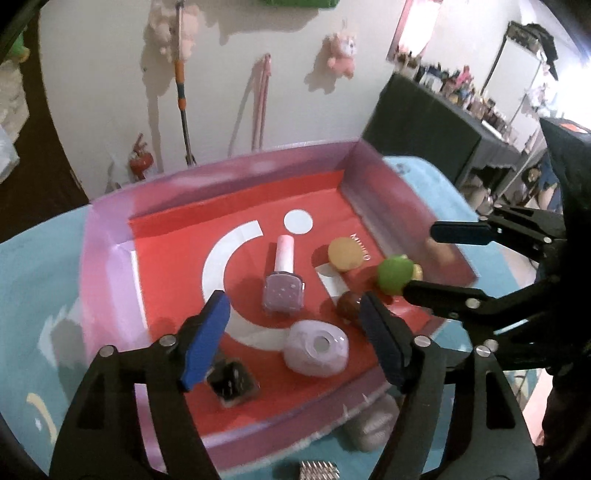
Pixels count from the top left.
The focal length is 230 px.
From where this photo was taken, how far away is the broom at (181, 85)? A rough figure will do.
64 centimeters
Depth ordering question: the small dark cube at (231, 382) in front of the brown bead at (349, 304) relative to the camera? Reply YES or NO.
YES
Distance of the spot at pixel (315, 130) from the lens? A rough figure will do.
126 centimeters
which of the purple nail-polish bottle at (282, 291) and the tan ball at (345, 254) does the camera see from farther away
the tan ball
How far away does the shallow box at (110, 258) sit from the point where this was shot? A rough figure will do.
16 centimeters
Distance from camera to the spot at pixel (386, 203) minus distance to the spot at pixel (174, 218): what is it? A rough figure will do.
5 centimeters
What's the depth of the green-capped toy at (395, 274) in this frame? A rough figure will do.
20 centimeters
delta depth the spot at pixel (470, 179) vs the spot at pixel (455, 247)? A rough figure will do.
139 centimeters
